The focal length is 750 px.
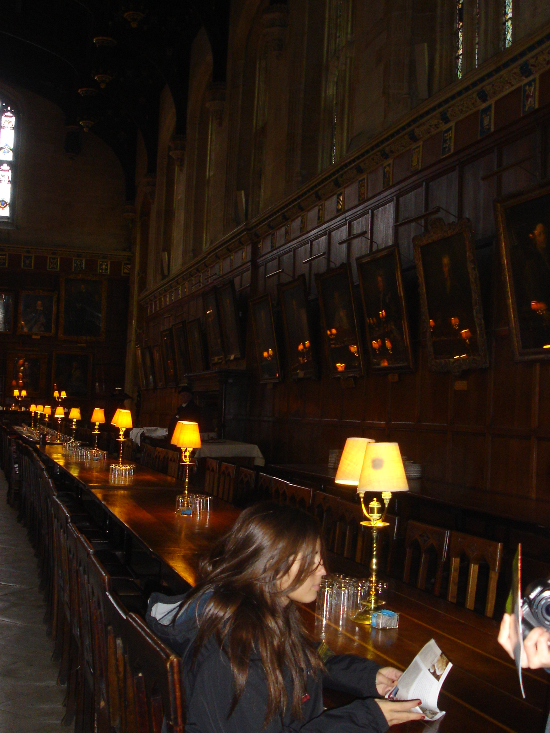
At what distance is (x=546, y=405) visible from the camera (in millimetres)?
5318

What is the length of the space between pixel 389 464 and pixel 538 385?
10.1 ft

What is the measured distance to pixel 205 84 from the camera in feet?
51.6

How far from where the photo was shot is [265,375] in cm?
1049

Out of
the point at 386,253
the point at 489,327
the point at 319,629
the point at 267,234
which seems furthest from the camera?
the point at 267,234

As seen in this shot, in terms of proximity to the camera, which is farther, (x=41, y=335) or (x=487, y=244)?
(x=41, y=335)

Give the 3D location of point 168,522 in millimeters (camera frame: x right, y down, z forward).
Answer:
(-634, 930, 4454)

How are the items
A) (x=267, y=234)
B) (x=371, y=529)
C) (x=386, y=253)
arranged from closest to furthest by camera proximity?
(x=371, y=529), (x=386, y=253), (x=267, y=234)

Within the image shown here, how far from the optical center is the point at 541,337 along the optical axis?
520 centimetres

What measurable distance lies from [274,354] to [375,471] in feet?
24.3

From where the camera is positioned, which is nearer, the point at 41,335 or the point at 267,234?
the point at 267,234

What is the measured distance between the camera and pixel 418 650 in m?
2.20

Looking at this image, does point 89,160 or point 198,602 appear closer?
point 198,602

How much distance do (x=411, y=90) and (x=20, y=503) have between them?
254 inches

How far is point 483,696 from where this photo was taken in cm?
186

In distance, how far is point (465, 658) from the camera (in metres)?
2.16

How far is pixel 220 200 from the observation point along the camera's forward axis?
44.9 ft

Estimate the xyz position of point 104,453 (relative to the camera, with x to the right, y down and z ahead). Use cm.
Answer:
(-210, 108, 922)

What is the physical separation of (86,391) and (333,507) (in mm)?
19415

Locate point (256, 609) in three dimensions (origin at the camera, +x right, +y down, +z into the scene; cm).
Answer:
(-4, 52, 160)

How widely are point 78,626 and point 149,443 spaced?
11.4m

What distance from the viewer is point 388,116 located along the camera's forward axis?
25.5 feet

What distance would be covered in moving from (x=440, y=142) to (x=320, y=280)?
2.23 m
